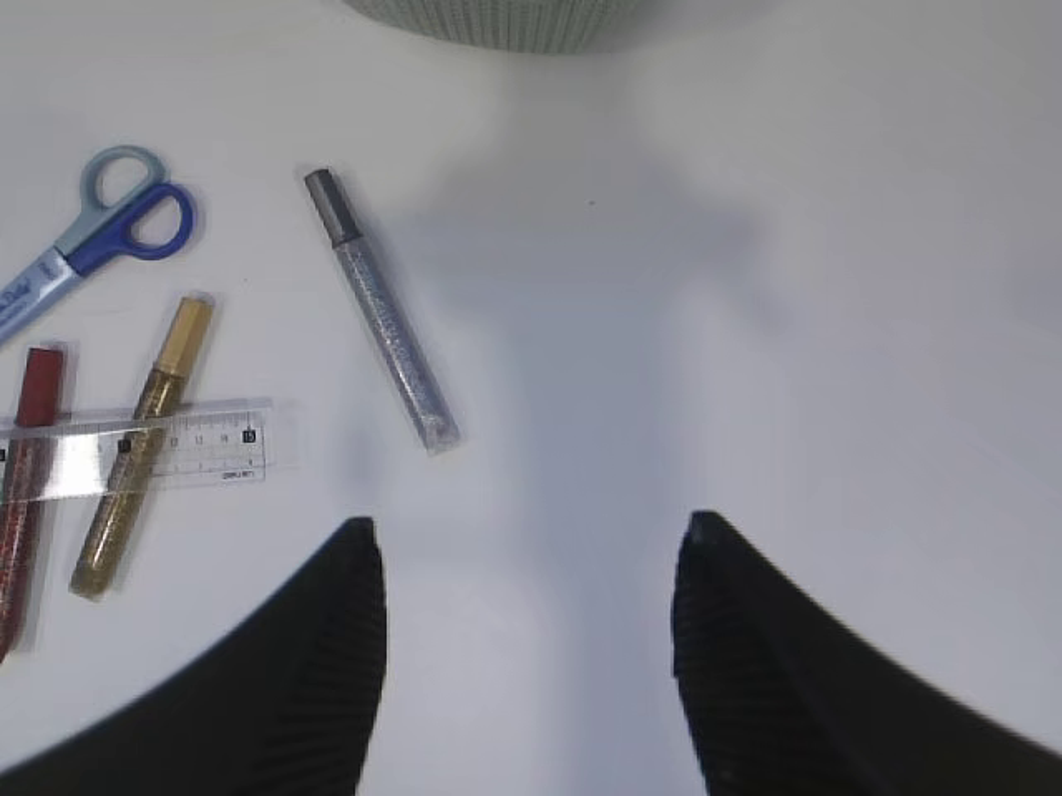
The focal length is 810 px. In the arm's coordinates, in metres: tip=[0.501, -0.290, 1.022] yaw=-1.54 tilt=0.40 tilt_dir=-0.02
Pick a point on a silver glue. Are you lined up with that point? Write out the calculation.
Silver glue: at (382, 315)
Where the gripper would land: (505, 408)
Gap right in the picture ≈ -0.052 m
Gap up in the picture ≈ 0.041 m
Picture right, in the arm's axes = (cos(yaw), sin(yaw)) = (cos(-1.54), sin(-1.54)) = (0.031, -1.000)
Picture up, in the arm's axes = (-sin(yaw), cos(yaw)) = (1.000, 0.031)
Move = gap right * picture right + gap up * picture up = -0.052 * (0.031, -1.000) + 0.041 * (1.000, 0.031) = (0.039, 0.053) m
New position = tip + move = (0.501, -0.290) + (0.039, 0.053) = (0.540, -0.237) m
Length of the move = sqrt(0.039^2 + 0.053^2) = 0.066 m
Lined up (within 0.02 m)? 0.066 >= 0.02, so no
